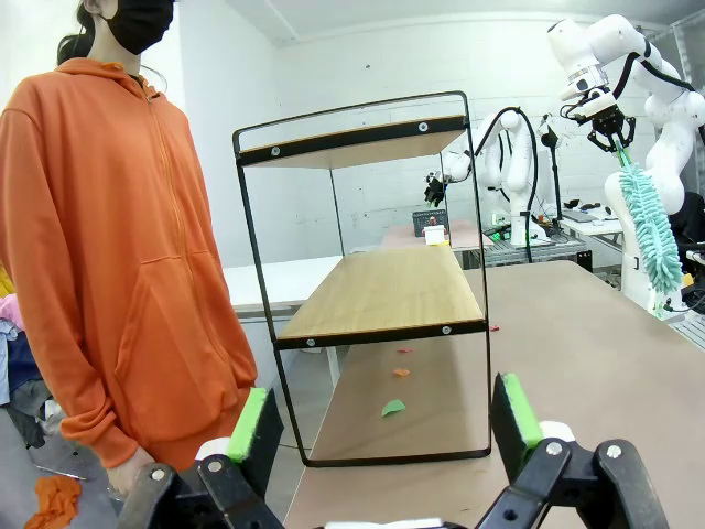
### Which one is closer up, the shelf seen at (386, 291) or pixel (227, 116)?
The shelf seen at (386, 291)

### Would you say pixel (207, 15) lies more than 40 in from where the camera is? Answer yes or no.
Yes

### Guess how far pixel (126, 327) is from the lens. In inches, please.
~19.1 in

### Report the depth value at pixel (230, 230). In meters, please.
~2.278 m

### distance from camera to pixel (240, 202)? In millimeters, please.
~2439 mm

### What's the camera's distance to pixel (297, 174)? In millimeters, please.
~3577 mm

